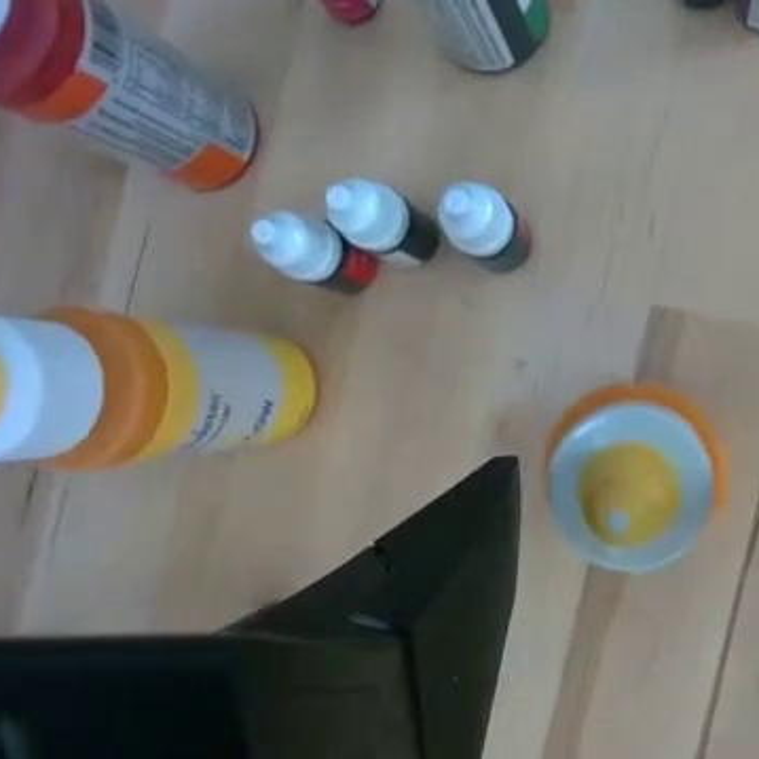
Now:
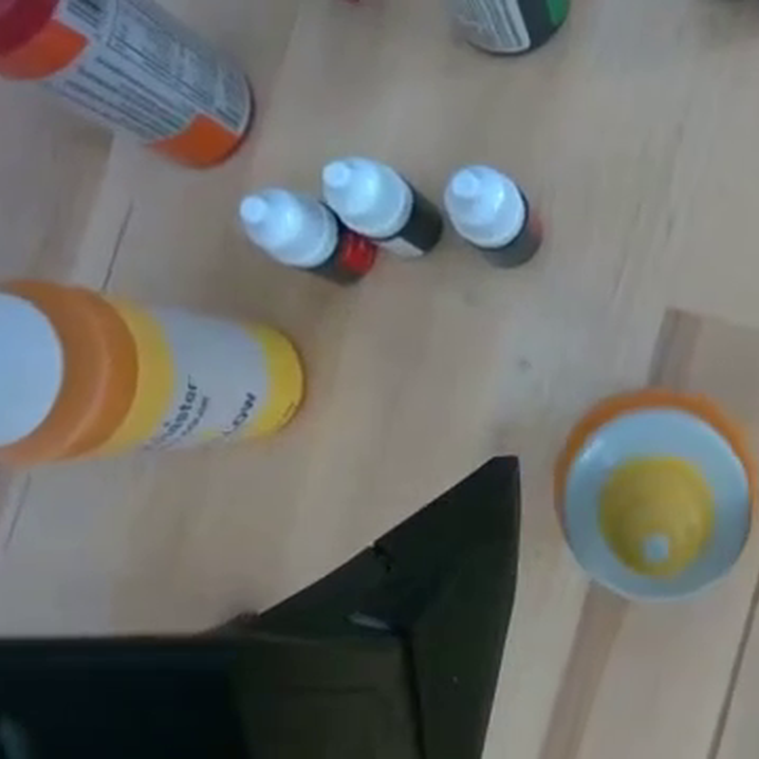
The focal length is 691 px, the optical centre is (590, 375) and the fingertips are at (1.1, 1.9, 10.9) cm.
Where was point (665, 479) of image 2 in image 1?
[632, 462]
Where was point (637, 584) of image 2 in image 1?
[616, 555]
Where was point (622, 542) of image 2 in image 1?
[593, 517]
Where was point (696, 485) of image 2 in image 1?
[661, 465]
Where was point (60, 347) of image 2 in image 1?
[100, 368]
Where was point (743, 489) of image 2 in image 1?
[705, 467]
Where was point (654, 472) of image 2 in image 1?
[622, 457]
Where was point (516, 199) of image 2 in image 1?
[505, 211]
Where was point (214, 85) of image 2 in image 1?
[221, 115]
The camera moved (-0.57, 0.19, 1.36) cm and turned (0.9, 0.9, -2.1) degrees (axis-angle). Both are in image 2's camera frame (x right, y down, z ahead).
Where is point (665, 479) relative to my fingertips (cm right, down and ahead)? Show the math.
Match in image 1: (632, 462)
Lens distortion: small
Without the rotation = (632, 462) rotated by (-0.9, -0.9, 2.1) degrees = (618, 474)
Parallax in x = 618 − 665 = -47 px
Pixels from centre = 618 − 590 = 28 px
Depth = (focal length × move right − pixels from centre × move ahead) ÷ parallax = (691 × (-0.57) − 28 × 1.36) ÷ (-47) = (-393.87 − 38.08) ÷ (-47) = -431.95 ÷ (-47) = 9.2 cm
Right of the camera = (x − centre x) × depth ÷ focal length = (665 − 590) × 9.2 ÷ 691 = 1.0 cm
Down from the camera = (y − centre y) × depth ÷ focal length = (479 − 375) × 9.2 ÷ 691 = 1.4 cm
Offset = (right, down, depth) − fingertips = (1.0, 1.4, 9.2) − (1.1, 1.9, 10.9) = (-0.1, -0.5, -1.7) cm
Between the fingers? maybe
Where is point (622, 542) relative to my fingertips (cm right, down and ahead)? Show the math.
Match in image 1: (593, 517)
Lens distortion: small
Without the rotation = (593, 517) rotated by (-0.9, -0.9, 2.1) degrees = (577, 528)
Parallax in x = 577 − 622 = -45 px
Pixels from centre = 577 − 590 = -13 px
Depth = (focal length × move right − pixels from centre × move ahead) ÷ parallax = (691 × (-0.57) − (-13) × 1.36) ÷ (-45) = (-393.87 − (-17.68)) ÷ (-45) = -376.19 ÷ (-45) = 8.4 cm
Right of the camera = (x − centre x) × depth ÷ focal length = (622 − 590) × 8.4 ÷ 691 = 0.4 cm
Down from the camera = (y − centre y) × depth ÷ focal length = (542 − 375) × 8.4 ÷ 691 = 2.0 cm
Offset = (right, down, depth) − fingertips = (0.4, 2.0, 8.4) − (1.1, 1.9, 10.9) = (-0.7, 0.1, -2.5) cm
Between the fingers? yes
